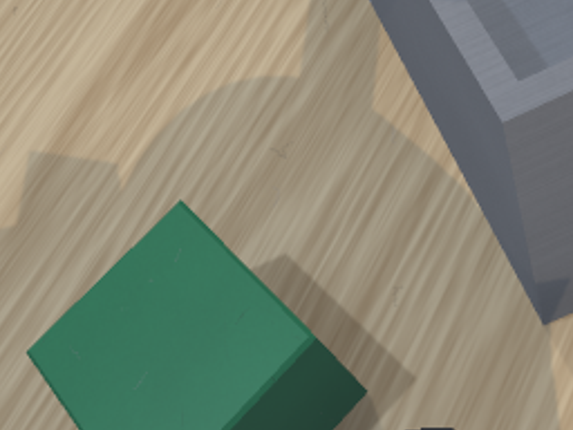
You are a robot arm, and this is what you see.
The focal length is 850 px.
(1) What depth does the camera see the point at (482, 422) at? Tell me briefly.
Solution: The point at (482, 422) sits about 18.1 centimetres away.
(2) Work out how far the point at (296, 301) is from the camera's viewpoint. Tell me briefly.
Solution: Close to 20.4 centimetres.
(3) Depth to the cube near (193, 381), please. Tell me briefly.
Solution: The cube near (193, 381) sits about 15.7 centimetres away.
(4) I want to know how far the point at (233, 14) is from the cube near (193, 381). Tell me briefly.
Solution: Somewhere around 12.5 centimetres.
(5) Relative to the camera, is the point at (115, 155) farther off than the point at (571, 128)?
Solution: Yes.
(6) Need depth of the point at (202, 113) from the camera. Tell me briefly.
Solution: Close to 23.4 centimetres.
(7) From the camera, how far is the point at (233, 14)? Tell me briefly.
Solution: I'd estimate 24.6 centimetres.
